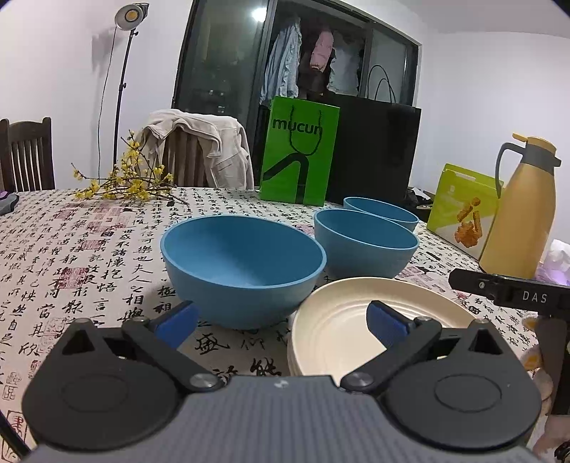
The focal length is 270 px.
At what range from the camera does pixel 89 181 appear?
1431 millimetres

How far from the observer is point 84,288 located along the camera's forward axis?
23.7cm

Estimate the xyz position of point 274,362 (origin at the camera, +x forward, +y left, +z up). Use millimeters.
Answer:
(207, 7, -105)

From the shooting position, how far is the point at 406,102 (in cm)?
248.4

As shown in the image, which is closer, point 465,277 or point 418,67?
point 465,277

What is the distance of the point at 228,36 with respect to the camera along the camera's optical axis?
1703mm

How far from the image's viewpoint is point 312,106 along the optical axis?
0.62 m

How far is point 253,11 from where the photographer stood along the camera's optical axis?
1644 millimetres

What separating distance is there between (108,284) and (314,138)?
578 mm

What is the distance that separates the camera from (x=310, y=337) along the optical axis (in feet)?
0.69

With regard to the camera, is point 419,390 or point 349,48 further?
point 349,48

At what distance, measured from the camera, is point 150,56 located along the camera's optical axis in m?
1.38

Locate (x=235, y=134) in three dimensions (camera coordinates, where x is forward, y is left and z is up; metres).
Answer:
(1.268, 0.241, 0.519)

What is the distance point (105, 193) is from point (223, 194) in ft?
1.03

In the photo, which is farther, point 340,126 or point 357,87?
point 357,87

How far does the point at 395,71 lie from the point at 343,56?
709 millimetres

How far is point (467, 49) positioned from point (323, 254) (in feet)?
10.98

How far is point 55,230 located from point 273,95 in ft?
8.64

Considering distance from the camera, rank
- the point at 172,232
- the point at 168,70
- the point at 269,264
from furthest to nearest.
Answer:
the point at 168,70, the point at 269,264, the point at 172,232

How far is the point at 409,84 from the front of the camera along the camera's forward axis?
2398 millimetres

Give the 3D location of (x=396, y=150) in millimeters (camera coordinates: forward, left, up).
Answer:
(674, -319, 245)

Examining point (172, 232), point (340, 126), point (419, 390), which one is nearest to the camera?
point (419, 390)

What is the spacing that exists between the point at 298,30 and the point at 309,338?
310.7 cm
